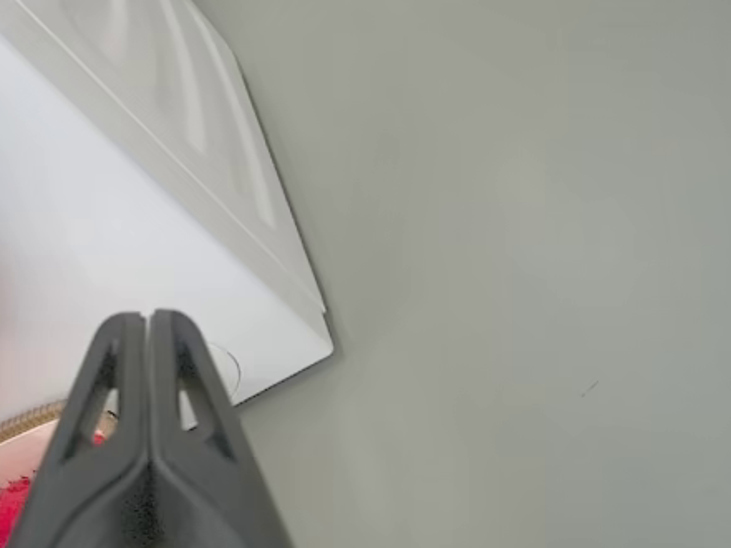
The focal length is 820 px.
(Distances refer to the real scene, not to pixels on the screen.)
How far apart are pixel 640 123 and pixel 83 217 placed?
0.387 meters

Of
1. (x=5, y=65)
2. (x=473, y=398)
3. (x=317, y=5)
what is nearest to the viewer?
(x=5, y=65)

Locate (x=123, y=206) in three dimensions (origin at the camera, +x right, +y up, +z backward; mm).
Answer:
(-134, 39, -449)

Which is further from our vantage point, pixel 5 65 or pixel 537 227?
pixel 537 227

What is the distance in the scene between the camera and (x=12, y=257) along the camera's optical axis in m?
0.450

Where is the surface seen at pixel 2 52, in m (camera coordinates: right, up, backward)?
(-0.169, 0.108, -0.363)

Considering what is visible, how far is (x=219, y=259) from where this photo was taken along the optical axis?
0.502 meters

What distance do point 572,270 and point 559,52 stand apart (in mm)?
203

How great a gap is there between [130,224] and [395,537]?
0.837 ft

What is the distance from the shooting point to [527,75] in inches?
27.65

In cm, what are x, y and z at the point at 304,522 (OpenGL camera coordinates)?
(-4.1, -16.8, -56.8)

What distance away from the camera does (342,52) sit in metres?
0.830

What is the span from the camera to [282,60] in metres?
0.867

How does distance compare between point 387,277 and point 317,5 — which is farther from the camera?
point 317,5

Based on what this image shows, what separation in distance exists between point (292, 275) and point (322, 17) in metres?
0.387

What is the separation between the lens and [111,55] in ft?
1.625

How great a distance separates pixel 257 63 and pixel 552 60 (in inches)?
12.62

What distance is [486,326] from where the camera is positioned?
0.591 m

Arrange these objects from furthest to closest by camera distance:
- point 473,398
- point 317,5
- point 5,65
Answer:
1. point 317,5
2. point 473,398
3. point 5,65

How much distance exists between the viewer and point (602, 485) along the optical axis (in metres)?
0.503

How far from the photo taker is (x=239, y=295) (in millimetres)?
532

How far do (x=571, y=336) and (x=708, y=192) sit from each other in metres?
0.120
